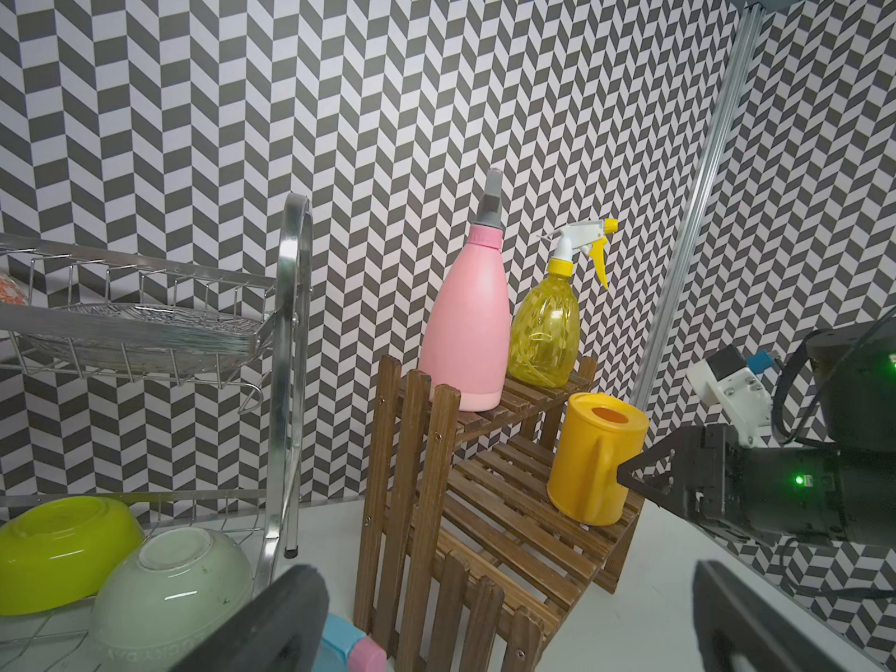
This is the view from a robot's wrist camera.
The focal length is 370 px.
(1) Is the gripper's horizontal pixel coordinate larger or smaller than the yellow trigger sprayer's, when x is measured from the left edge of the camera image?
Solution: smaller
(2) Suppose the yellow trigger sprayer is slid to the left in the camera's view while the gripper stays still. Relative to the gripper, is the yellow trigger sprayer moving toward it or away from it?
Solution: toward it
